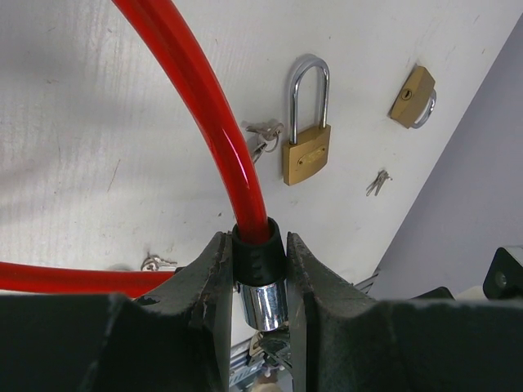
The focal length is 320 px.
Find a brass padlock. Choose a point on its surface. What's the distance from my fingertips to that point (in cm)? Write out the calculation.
Where the fingertips would meet: at (262, 238), depth ≈ 14.9 cm
Brass padlock: at (306, 151), depth ≈ 30.2 cm
Ahead = object depth − fingertip depth = 30.2 − 14.9 = 15.3 cm
Right of the fingertips ≈ 4.1 cm
Down from the fingertips ≈ -6.3 cm
Total distance = √(ahead² + right² + down²) = √(15.3² + 4.1² + (-6.3)²) = 17.0 cm
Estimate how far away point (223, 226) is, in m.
0.30
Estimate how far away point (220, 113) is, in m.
0.10
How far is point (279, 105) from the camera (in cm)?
26.9
